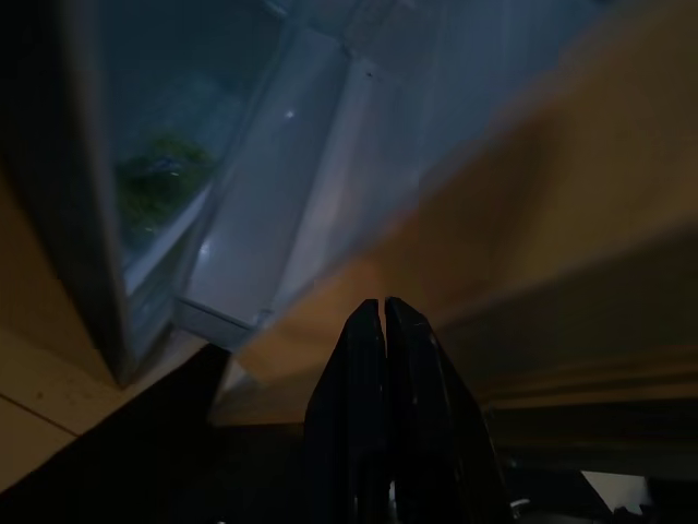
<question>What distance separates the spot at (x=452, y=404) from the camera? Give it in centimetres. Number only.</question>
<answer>7.5</answer>
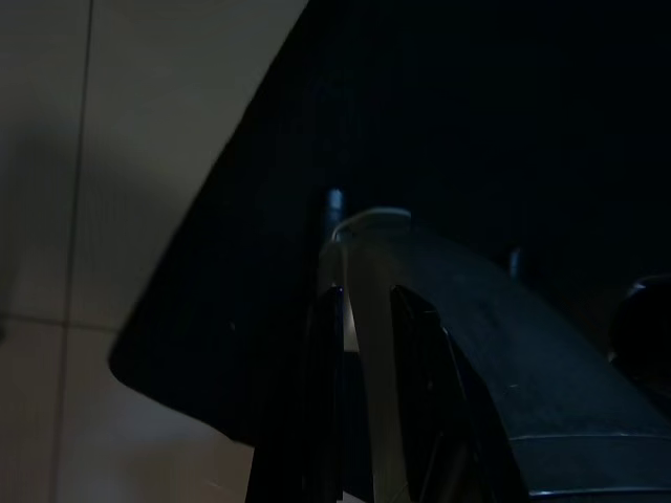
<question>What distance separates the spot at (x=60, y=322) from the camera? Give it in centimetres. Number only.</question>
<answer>67.8</answer>
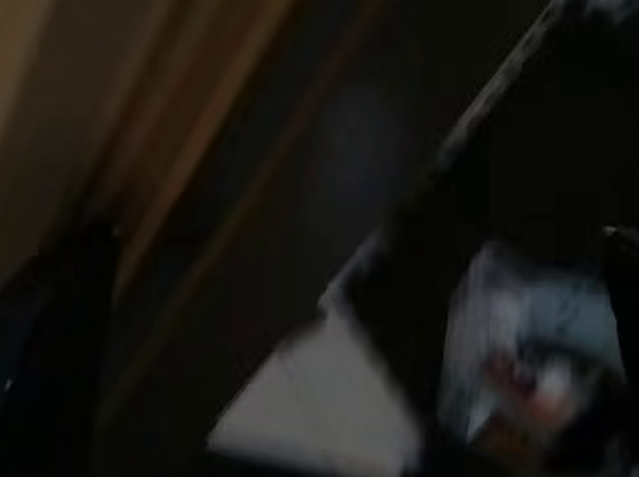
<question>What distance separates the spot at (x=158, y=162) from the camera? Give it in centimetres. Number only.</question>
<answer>9.8</answer>
